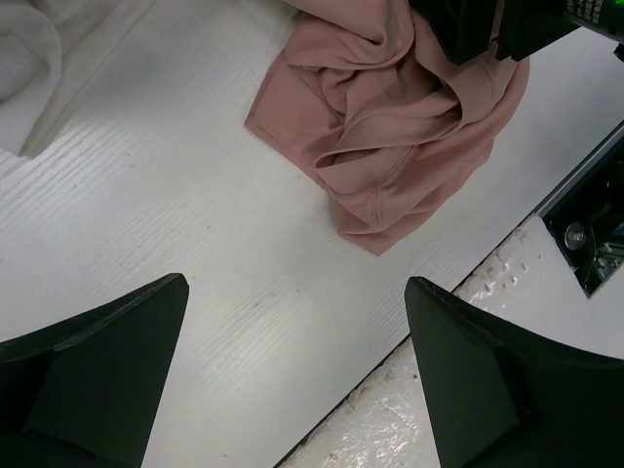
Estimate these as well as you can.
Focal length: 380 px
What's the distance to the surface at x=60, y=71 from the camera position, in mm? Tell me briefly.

Measured from the camera, the surface at x=60, y=71 is 227mm away.

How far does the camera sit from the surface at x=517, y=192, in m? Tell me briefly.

Looking through the camera, the surface at x=517, y=192 is about 0.365m away.

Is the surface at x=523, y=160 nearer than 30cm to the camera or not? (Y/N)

N

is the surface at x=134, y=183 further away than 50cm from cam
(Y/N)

N

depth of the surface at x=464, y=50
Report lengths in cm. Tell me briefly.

From the viewpoint of this photo, the surface at x=464, y=50 is 21.0cm away.

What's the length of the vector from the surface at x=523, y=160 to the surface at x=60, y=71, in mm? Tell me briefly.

The surface at x=523, y=160 and the surface at x=60, y=71 are 381mm apart.

